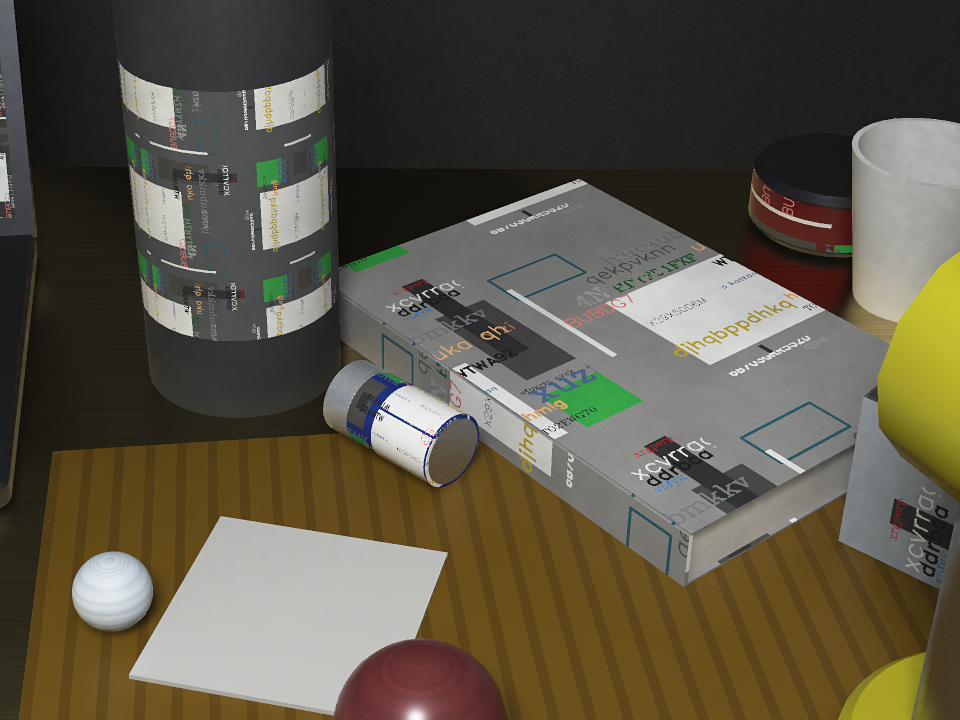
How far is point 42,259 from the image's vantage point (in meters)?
0.853

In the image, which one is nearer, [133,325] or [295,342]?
[295,342]

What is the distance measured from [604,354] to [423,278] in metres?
0.104

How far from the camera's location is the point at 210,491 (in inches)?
27.23

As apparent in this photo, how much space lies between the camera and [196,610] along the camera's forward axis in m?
0.627

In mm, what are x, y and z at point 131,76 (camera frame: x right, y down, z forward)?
(-139, -113, 667)

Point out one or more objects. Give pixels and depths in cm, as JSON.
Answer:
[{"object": "tile", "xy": [287, 613], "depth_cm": 62.6}, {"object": "ball", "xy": [112, 591], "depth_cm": 60.1}]

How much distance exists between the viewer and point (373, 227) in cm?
88.9

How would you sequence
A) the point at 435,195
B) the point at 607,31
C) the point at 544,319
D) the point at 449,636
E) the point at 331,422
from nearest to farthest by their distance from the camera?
the point at 449,636 < the point at 331,422 < the point at 544,319 < the point at 435,195 < the point at 607,31

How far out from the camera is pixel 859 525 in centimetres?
66.1

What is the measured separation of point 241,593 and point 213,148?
177 millimetres

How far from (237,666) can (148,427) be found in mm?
162

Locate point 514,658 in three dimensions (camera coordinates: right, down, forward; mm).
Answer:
(13, 109, 611)

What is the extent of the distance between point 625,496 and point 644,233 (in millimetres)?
214

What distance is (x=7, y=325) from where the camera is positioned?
2.544 ft

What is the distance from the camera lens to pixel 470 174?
3.099 ft

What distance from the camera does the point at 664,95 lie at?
3.605ft

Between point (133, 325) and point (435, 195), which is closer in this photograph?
point (133, 325)
